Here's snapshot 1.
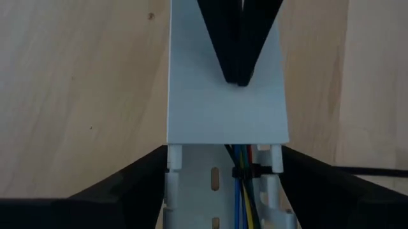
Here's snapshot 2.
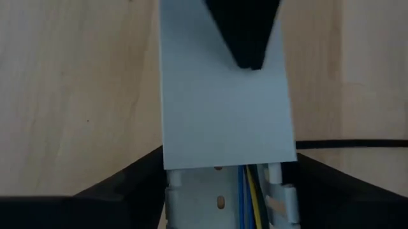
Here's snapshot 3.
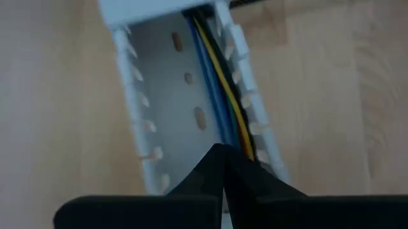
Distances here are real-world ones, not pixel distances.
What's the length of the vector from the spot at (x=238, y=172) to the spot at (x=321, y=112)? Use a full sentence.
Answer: Measured point to point, the spot at (x=238, y=172) and the spot at (x=321, y=112) are 85 millimetres apart.
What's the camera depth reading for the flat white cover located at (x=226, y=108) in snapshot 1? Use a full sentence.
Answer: The flat white cover located at (x=226, y=108) in snapshot 1 is at a depth of 81 millimetres.
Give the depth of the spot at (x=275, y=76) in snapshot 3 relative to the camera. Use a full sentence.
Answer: Relative to the camera, the spot at (x=275, y=76) in snapshot 3 sits at a depth of 130 millimetres.
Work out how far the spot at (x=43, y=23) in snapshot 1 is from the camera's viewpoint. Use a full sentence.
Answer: The camera is separated from the spot at (x=43, y=23) in snapshot 1 by 140 millimetres.
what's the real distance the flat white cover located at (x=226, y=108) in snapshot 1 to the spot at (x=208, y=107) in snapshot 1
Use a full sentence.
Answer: A string stretched from the flat white cover located at (x=226, y=108) in snapshot 1 to the spot at (x=208, y=107) in snapshot 1 would measure 7 millimetres.
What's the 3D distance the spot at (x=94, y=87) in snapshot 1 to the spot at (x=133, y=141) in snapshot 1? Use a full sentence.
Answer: The estimated distance from the spot at (x=133, y=141) in snapshot 1 to the spot at (x=94, y=87) in snapshot 1 is 43 millimetres.
